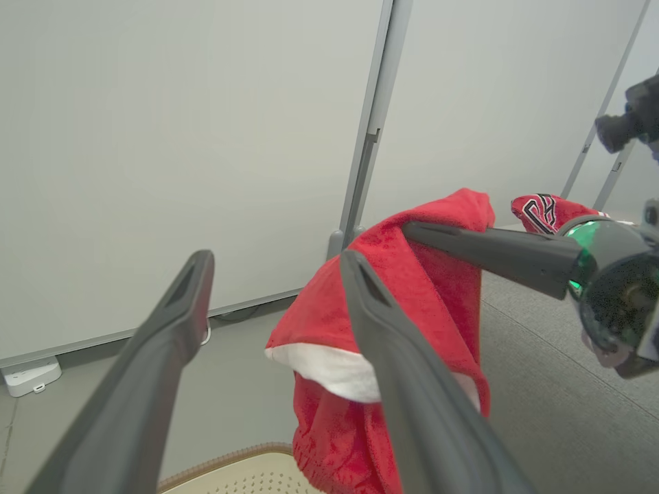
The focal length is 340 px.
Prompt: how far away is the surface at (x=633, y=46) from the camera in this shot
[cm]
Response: 126.3 centimeters.

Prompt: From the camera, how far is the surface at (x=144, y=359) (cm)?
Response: Depth: 6.6 centimeters.

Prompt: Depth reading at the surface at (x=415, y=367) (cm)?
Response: About 6.7 centimeters.

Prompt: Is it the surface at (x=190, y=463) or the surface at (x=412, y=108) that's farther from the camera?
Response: The surface at (x=412, y=108) is the more distant one.

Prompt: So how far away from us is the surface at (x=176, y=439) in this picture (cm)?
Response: Roughly 57.1 centimeters.

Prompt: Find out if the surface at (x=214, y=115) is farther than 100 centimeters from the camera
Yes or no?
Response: no

